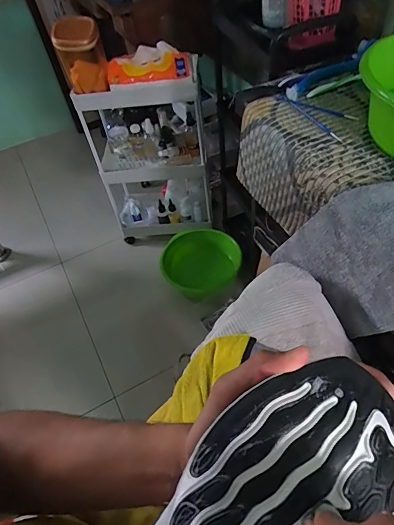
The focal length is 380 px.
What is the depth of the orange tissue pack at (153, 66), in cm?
100.1
